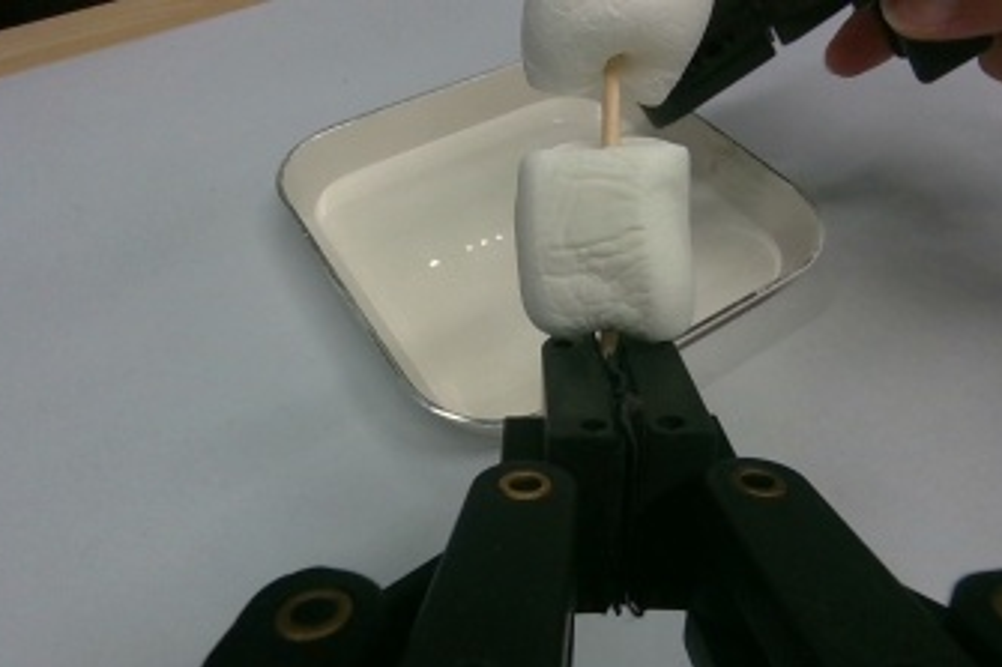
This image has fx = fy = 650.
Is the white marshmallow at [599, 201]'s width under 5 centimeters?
yes
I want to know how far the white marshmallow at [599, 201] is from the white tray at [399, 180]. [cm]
around 17.7 centimeters
